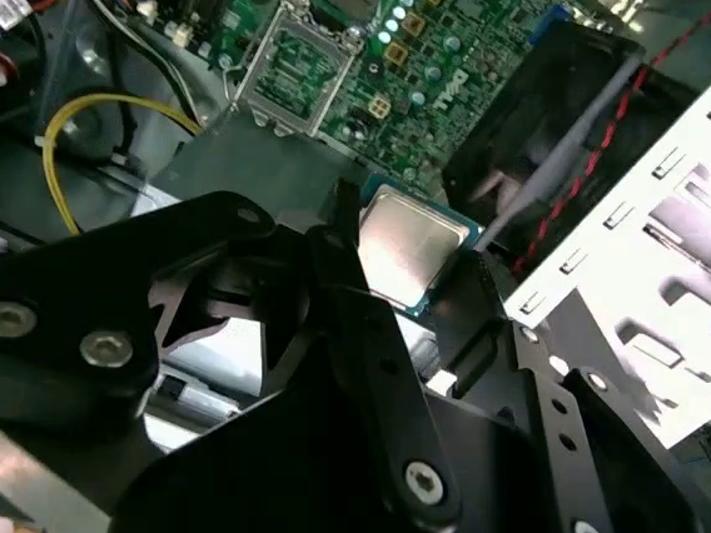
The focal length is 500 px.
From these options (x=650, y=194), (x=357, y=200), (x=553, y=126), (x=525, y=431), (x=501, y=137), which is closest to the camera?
(x=525, y=431)

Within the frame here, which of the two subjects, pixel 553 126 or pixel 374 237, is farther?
pixel 553 126

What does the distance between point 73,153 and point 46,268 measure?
314mm

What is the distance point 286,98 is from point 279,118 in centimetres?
2.7

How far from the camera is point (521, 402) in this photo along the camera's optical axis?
9.4cm

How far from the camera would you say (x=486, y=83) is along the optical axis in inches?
11.72

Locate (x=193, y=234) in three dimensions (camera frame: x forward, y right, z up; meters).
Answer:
(0.095, -0.031, 0.006)

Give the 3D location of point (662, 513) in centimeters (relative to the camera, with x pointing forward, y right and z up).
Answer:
(8.7, 5.6, -4.5)

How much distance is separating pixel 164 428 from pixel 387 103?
218 mm

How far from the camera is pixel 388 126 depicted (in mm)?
314

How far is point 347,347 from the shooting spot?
0.261 feet

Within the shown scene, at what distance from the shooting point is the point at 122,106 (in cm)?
32.2

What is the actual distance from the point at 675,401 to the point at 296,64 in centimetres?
44.4

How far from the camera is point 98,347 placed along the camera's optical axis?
65 millimetres

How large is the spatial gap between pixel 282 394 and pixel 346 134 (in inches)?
10.09

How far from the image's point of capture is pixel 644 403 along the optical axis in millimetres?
269

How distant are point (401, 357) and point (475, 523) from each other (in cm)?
2.7

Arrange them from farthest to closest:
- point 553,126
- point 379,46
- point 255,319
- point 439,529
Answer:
point 379,46 > point 553,126 > point 255,319 > point 439,529

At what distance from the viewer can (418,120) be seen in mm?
312

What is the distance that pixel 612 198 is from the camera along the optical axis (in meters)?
0.167

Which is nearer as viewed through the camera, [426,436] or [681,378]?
[426,436]

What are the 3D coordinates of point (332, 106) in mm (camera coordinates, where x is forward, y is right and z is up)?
(310, -14, 99)

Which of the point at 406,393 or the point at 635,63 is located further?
the point at 635,63
